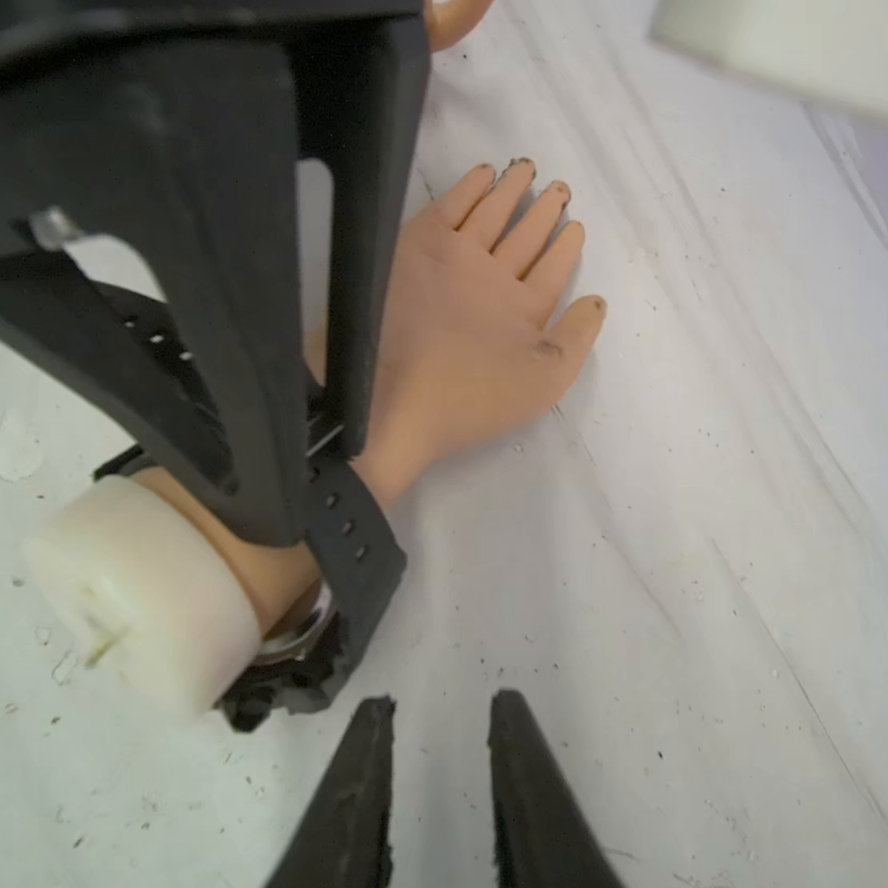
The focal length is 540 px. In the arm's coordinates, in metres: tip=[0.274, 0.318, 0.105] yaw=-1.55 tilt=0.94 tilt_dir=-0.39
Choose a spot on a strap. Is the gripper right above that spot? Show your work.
Strap: at (354, 529)
Spot straight below the gripper: (309, 687)
Offset right in the picture ≈ -0.012 m, after correcting for the viewing angle (in raw pixels, the point is right of the landing spot)
Offset up in the picture ≈ 0.033 m
Picture right, in the arm's axes = (cos(yaw), sin(yaw)) = (cos(-1.55), sin(-1.55)) = (0.021, -1.000)
Picture up, in the arm's axes = (-sin(yaw), cos(yaw)) = (1.000, 0.021)
Move = offset right × picture right + offset up × picture up = -0.012 × (0.021, -1.000) + 0.033 × (1.000, 0.021) = (0.033, 0.013) m
Target = tip + move = (0.274, 0.318) + (0.033, 0.013) = (0.307, 0.331) m
Length of the move = √(0.033² + 0.013²) = 0.035 m
Lined up (within 0.02 m)? 0.035 ≥ 0.02, so no
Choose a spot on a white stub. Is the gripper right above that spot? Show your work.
White stub: at (146, 589)
Spot straight below the gripper: (309, 687)
Offset right in the picture ≈ -0.051 m
Offset up in the picture ≈ 0.020 m
Picture right, in the arm's axes = (cos(yaw), sin(yaw)) = (cos(-1.55), sin(-1.55)) = (0.021, -1.000)
Picture up, in the arm's axes = (-sin(yaw), cos(yaw)) = (1.000, 0.021)
Move = offset right × picture right + offset up × picture up = -0.051 × (0.021, -1.000) + 0.020 × (1.000, 0.021) = (0.019, 0.051) m
Target = tip + move = (0.274, 0.318) + (0.019, 0.051) = (0.293, 0.369) m
Length of the move = √(0.019² + 0.051²) = 0.054 m
Lined up (within 0.02 m)? 0.054 ≥ 0.02, so no
